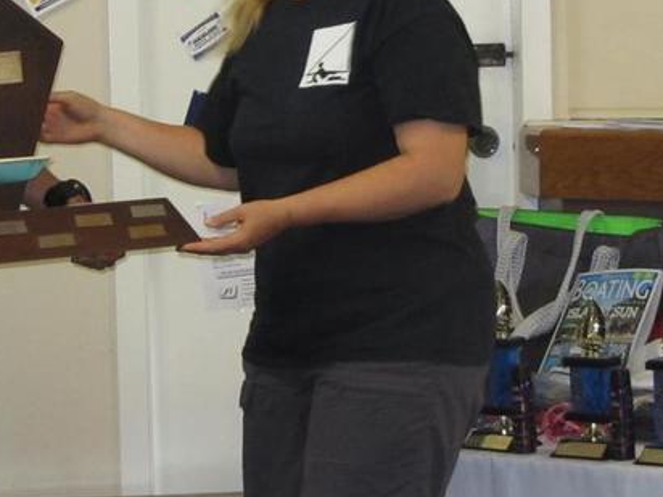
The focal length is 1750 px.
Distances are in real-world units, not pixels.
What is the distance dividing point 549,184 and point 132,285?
0.90m

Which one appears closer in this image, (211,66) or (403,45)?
(403,45)

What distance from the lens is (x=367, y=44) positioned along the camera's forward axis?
6.96 feet

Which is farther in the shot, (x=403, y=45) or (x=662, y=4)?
(x=662, y=4)

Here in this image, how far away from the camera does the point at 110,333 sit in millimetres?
3650

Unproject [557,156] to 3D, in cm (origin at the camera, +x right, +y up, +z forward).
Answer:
(43, 18, 335)

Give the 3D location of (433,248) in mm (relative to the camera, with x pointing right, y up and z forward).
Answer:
(124, 0, 2138)

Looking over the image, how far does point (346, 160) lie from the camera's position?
2.15 m

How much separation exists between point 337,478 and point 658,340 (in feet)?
2.57

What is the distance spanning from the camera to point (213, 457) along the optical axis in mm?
3714

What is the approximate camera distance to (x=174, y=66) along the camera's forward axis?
3.69m

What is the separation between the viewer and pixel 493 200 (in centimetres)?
378

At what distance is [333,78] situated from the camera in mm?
2144

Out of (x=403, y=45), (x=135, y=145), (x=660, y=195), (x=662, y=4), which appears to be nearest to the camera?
(x=403, y=45)

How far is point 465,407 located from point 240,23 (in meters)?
0.60

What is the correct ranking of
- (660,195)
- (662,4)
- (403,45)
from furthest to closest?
(662,4), (660,195), (403,45)

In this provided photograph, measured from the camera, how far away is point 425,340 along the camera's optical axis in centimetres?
212

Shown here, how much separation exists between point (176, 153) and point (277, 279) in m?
0.34

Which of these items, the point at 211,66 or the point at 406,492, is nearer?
the point at 406,492

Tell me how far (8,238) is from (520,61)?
72.9 inches

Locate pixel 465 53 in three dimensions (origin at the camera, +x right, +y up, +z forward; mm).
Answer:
(165, 239, 2142)

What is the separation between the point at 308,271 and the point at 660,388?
0.53 meters

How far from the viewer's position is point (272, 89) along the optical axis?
86.8 inches
